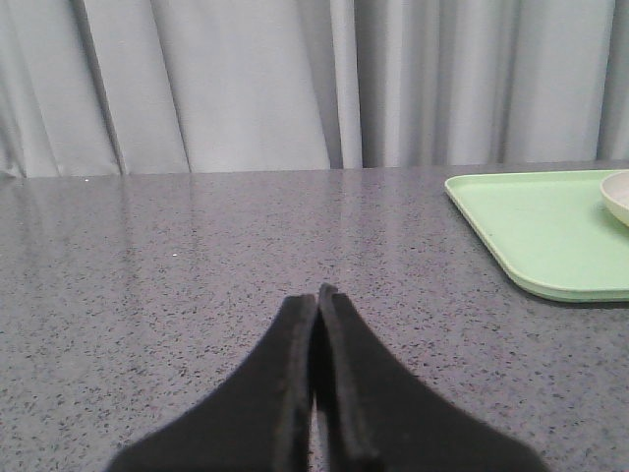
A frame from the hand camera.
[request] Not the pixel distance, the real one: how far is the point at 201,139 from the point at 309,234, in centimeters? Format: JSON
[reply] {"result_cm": 28.9}
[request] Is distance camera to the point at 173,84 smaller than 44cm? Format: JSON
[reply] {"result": false}
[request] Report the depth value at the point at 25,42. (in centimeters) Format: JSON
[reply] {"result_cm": 60.0}
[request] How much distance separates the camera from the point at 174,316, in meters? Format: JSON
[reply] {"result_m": 0.315}
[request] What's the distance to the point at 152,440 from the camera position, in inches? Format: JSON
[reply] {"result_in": 2.4}
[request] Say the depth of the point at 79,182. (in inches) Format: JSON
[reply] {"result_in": 25.6}
